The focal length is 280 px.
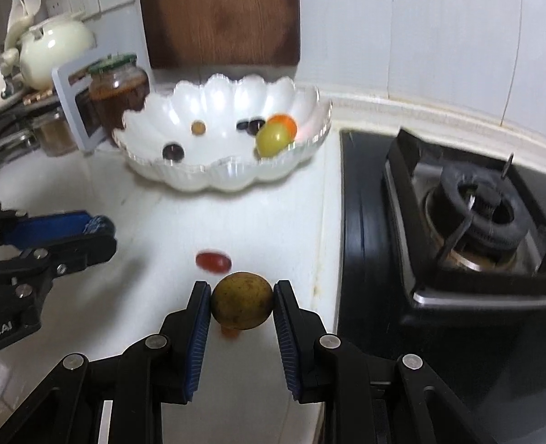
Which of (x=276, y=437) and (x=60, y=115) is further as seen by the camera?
(x=60, y=115)

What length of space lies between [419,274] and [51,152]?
0.597 metres

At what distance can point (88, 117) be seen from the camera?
0.371 meters

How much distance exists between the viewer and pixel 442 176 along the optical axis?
0.830ft

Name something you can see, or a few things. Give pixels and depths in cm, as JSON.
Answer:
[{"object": "round yellow-brown fruit", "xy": [242, 301], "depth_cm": 11.0}, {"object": "white teapot", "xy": [56, 48], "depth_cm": 29.5}]

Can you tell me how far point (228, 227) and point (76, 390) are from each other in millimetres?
232

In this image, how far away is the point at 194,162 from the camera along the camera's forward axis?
351mm

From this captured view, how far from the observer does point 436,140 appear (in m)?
0.411

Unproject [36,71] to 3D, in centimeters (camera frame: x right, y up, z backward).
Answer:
(-39.5, 25.8, -29.6)

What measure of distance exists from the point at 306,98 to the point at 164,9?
28.3cm

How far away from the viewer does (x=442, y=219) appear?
0.241 m

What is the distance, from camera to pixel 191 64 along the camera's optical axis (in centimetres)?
40.7

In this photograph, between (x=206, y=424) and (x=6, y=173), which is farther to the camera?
(x=6, y=173)

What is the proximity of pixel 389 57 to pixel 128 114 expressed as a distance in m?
0.414

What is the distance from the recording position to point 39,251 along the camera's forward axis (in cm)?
9.2

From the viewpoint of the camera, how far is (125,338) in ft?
0.619

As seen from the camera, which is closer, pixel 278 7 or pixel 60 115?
pixel 278 7

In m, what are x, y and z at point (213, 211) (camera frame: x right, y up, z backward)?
(-0.063, 0.011, -0.293)
